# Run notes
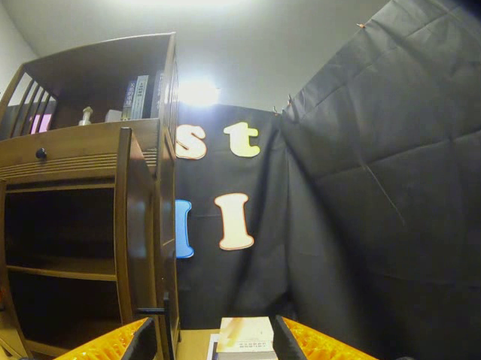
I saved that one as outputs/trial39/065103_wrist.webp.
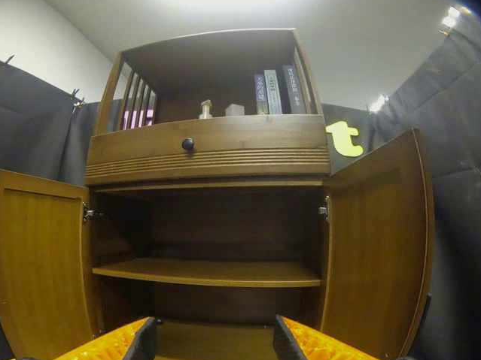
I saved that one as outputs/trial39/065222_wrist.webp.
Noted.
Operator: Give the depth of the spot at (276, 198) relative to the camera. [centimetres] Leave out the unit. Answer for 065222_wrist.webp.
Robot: 85.3
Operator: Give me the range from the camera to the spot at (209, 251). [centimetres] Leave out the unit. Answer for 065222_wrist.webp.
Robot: 82.6
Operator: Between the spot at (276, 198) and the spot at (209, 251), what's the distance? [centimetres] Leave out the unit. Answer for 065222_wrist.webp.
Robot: 32.4
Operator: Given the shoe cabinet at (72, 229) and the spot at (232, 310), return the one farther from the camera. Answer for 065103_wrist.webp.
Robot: spot at (232, 310)
